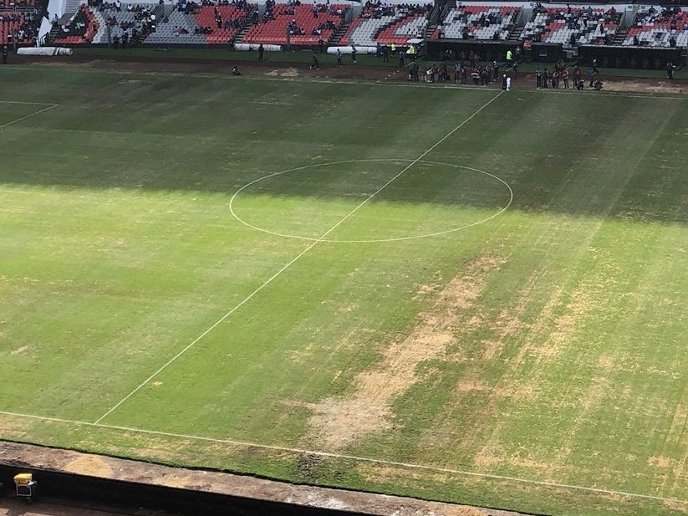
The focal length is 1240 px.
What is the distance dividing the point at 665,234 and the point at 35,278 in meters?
27.1

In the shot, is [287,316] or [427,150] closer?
[287,316]

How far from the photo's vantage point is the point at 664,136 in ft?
235

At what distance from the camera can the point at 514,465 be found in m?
35.6

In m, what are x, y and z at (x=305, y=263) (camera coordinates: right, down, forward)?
(-1.61, 0.25, 52.16)

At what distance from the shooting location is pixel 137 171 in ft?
220

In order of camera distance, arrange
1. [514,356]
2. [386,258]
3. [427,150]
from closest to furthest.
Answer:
1. [514,356]
2. [386,258]
3. [427,150]

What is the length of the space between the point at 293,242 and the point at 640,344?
17.4 m

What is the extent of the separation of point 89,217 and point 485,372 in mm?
25067

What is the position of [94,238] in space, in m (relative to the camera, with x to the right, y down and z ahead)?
(-11.29, -0.87, 56.22)

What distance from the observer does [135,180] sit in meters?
65.6

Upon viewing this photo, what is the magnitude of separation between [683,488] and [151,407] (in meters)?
16.5

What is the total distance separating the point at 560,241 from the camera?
54.1 m

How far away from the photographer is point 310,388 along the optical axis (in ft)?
134

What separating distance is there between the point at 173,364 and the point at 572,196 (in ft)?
83.6

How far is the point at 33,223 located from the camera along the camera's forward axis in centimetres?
5863

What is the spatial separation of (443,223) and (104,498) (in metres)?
26.3

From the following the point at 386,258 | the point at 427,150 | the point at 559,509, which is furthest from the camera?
the point at 427,150

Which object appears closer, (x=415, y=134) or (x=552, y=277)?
(x=552, y=277)

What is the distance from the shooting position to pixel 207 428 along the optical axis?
38250mm

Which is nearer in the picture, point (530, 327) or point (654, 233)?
point (530, 327)

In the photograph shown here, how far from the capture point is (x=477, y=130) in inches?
2918

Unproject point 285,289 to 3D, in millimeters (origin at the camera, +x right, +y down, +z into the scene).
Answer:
(-2319, 1259, 49344)
